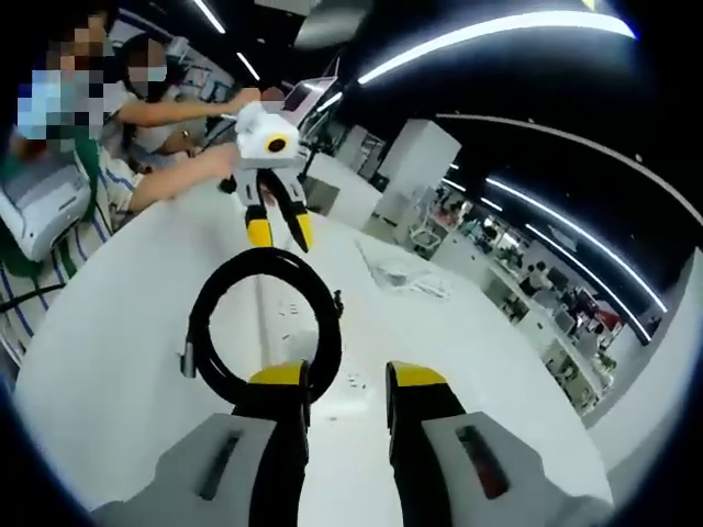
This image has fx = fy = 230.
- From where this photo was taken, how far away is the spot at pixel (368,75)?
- Approximately 3273 millimeters.
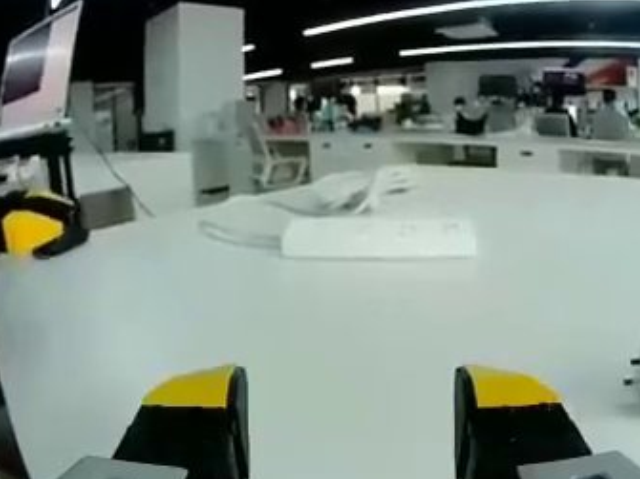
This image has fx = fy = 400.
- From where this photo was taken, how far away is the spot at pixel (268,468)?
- Approximately 163 millimeters.
